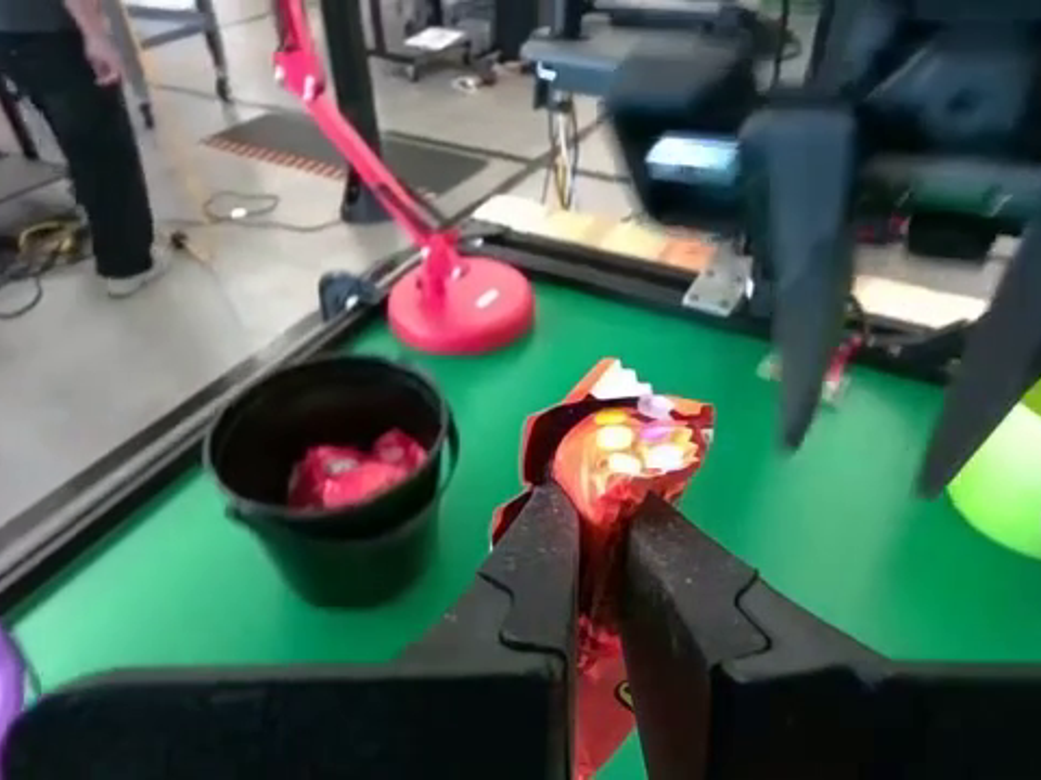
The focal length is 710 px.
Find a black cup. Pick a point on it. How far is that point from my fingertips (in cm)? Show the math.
Where the fingertips would meet: at (598, 519), depth ~ 11.0 cm
Black cup: at (350, 551), depth ~ 40.3 cm
Ahead = object depth - fingertip depth = 40.3 - 11.0 = 29.3 cm
Right of the fingertips ~ -11.5 cm
Down from the fingertips ~ 7.0 cm
Total distance = sqrt(ahead**2 + right**2 + down**2) = sqrt(29.3**2 + (-11.5)**2 + 7.0**2) = 32.2 cm
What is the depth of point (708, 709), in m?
0.06
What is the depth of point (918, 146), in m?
0.17
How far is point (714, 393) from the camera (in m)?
0.63
